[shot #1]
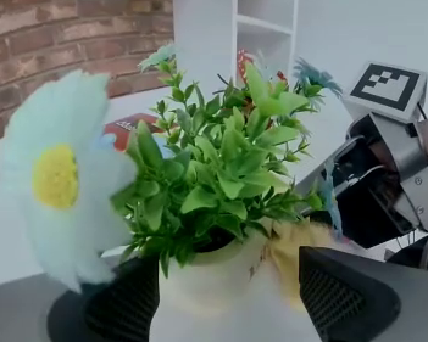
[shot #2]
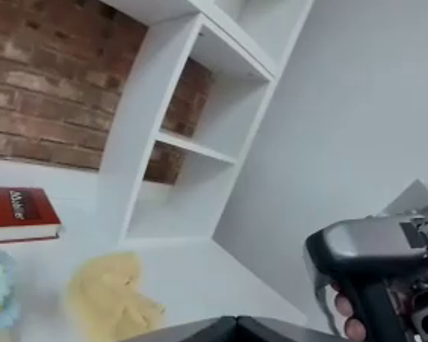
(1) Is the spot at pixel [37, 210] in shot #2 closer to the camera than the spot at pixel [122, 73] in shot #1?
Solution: yes
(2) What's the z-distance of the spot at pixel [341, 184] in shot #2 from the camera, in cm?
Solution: 74 cm
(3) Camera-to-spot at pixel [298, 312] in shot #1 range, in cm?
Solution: 13 cm
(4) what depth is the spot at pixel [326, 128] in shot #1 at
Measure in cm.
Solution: 44 cm
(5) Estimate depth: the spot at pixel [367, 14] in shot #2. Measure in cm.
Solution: 72 cm
